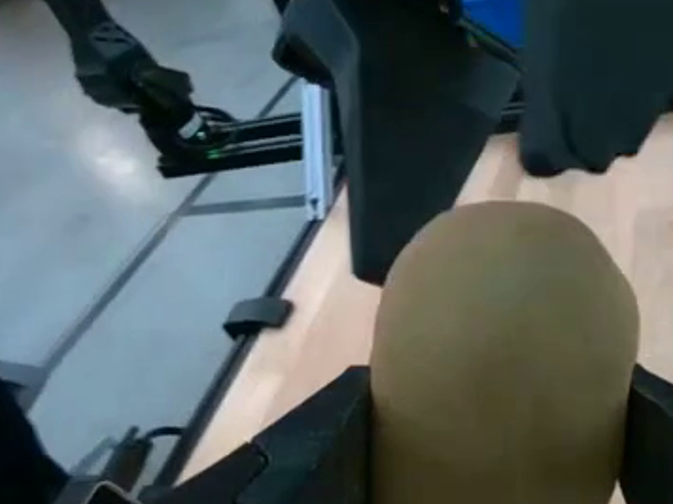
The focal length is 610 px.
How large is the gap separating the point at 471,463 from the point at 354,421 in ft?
0.06

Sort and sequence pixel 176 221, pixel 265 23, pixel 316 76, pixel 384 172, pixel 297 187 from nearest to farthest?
1. pixel 384 172
2. pixel 316 76
3. pixel 297 187
4. pixel 176 221
5. pixel 265 23

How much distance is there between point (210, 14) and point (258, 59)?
3.816ft

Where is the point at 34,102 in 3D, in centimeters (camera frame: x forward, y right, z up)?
(480.4, -213.8, 106.5)

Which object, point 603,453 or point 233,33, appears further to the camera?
point 233,33

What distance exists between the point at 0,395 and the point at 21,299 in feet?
6.45

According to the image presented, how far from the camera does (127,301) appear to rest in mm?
2289

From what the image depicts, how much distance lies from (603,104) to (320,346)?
0.39 metres

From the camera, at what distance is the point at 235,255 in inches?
88.00

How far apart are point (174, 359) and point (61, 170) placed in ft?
6.94

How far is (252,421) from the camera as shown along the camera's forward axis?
1.391 ft

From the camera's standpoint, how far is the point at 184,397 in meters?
1.76

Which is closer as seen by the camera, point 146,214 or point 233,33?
point 146,214

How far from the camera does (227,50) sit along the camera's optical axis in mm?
3678

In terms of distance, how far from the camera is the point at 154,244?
8.316ft

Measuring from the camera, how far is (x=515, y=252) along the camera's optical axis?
3.33 inches

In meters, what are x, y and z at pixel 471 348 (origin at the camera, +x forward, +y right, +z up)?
(0.083, 0.019, -0.013)

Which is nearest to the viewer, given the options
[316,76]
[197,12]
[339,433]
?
[339,433]

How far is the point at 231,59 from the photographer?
139.92 inches

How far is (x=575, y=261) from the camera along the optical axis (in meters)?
0.08

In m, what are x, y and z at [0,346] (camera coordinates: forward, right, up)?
(2.392, -1.203, -0.348)

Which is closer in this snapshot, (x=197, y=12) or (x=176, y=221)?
(x=176, y=221)

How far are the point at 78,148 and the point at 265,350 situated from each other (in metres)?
3.66
